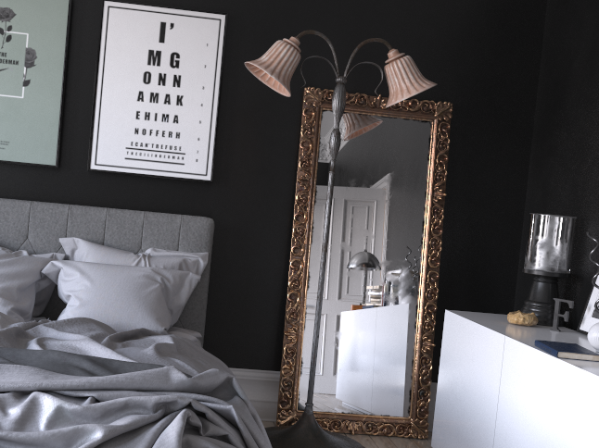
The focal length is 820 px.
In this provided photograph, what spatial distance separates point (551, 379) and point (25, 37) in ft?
11.9

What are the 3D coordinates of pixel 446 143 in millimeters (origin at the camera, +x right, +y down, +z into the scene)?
(958, -529, 5422)

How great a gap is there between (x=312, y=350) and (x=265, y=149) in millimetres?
1380

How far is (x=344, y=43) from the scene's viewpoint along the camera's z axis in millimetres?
5371

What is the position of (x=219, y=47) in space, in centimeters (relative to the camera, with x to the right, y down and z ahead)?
(-51, -112, 521)

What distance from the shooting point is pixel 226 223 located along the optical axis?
530 cm

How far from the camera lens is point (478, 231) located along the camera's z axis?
5.55 meters

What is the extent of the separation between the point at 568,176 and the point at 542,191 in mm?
348

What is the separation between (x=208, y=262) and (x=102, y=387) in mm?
2301

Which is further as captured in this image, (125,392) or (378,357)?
(378,357)

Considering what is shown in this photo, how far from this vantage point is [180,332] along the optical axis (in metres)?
4.68

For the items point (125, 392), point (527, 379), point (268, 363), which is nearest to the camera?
point (125, 392)

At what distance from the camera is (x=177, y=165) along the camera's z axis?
5199 millimetres

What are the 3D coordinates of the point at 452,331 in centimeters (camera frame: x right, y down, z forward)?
(89, 63, 482)

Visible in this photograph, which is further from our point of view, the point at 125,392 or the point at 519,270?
the point at 519,270

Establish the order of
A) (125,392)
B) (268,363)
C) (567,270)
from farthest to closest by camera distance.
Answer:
(268,363), (567,270), (125,392)

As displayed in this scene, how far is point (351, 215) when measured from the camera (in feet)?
17.5

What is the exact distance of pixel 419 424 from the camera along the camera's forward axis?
529cm

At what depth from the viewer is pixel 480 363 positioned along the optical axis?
171 inches

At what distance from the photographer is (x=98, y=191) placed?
204 inches

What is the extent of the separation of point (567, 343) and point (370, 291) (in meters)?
1.72

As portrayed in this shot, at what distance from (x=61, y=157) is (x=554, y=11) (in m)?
3.31
